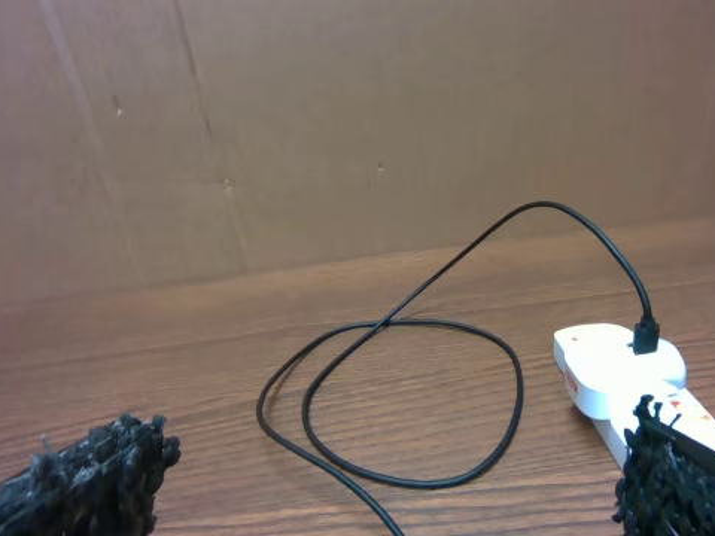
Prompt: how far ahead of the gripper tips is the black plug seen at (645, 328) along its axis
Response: 184 mm

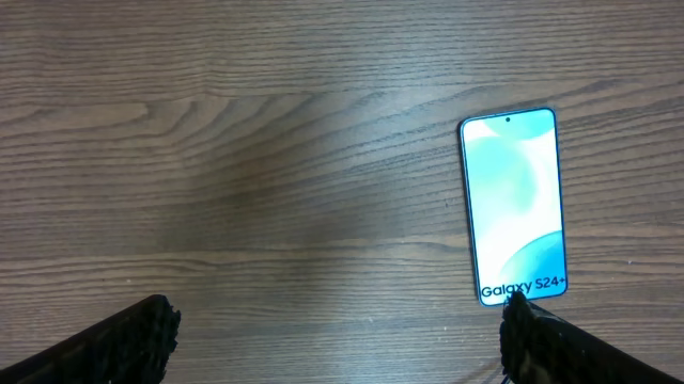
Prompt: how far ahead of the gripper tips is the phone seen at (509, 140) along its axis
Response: 192 mm

